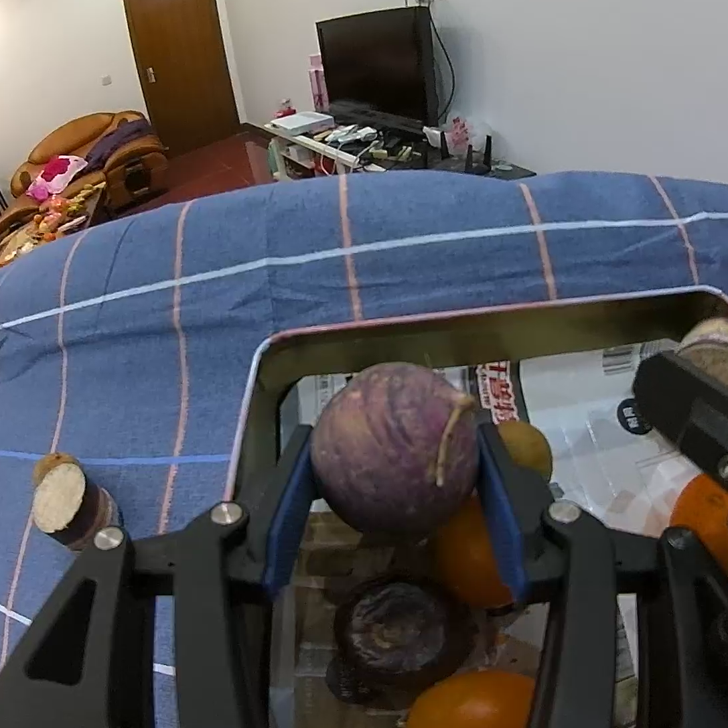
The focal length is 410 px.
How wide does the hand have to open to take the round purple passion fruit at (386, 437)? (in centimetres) 4cm
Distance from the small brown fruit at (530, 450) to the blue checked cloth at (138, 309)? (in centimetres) 19cm
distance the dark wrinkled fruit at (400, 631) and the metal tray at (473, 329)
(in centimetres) 11cm
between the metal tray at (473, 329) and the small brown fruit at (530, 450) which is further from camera the metal tray
